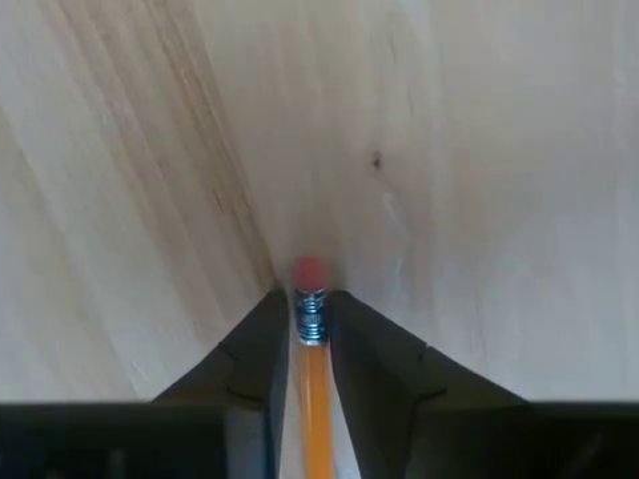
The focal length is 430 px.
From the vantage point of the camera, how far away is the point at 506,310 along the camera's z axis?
0.108 meters

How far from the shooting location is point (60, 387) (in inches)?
4.33

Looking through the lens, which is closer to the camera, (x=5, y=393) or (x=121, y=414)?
(x=121, y=414)

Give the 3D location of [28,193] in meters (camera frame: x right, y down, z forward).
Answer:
(-0.065, -0.010, 0.090)

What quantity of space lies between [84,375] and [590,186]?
13.0cm

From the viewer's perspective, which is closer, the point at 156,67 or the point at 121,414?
the point at 121,414

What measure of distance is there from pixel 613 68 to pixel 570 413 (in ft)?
0.259

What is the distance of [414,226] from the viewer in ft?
0.324

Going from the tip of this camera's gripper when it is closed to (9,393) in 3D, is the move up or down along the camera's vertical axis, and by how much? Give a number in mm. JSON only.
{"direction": "down", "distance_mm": 24}

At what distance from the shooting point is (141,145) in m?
0.089

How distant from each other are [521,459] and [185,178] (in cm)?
7.9

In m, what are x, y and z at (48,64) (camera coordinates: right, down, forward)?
(-0.055, -0.035, 0.082)

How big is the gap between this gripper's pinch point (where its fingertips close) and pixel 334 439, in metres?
0.038

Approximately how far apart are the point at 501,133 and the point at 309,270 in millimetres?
49

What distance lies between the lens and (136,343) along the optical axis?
0.107 metres

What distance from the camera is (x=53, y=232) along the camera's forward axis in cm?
9.4

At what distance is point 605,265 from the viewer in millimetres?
104

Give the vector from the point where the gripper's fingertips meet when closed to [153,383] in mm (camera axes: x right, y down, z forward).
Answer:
(-44, 20, 2)

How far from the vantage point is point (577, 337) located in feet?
0.365

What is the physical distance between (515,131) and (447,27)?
0.083 ft

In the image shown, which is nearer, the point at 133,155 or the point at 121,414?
the point at 121,414

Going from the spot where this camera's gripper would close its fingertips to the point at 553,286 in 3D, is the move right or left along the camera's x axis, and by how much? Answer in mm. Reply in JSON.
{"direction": "right", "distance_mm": 55}

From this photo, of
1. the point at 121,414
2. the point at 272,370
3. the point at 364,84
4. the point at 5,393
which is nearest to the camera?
the point at 121,414

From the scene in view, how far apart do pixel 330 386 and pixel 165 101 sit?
3.11 inches

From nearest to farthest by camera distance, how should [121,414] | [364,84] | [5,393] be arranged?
1. [121,414]
2. [364,84]
3. [5,393]

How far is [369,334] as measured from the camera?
0.078m

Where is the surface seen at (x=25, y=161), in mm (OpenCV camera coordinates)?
(-64, -17, 88)
